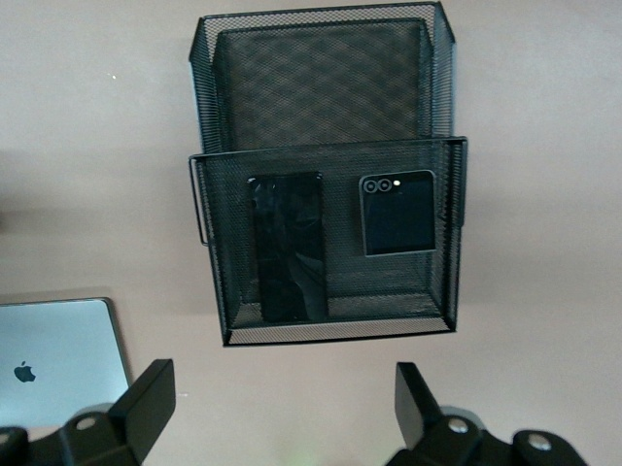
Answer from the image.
**Question:** What's the 3D distance the closed grey laptop at (58, 359) to the long black slab phone at (288, 248)? Give it in centimetres. Answer in JSON.
**Answer:** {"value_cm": 44.5}

**Question:** Depth to the closed grey laptop at (58, 359), please. Give it in centimetres. Answer in JSON.
**Answer:** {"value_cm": 56.6}

**Question:** Looking at this photo, what's the depth of the long black slab phone at (288, 248)? Give it in centimetres. Answer in JSON.
**Answer:** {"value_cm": 37.7}

**Question:** How far is the black folded flip phone at (397, 214) from where the picture was taken? Give it in centimetres. Answer in JSON.
**Answer:** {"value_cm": 36.5}

**Question:** Say the depth of pixel (112, 399). Give it in centimetres. Answer in JSON.
**Answer:** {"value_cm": 58.6}

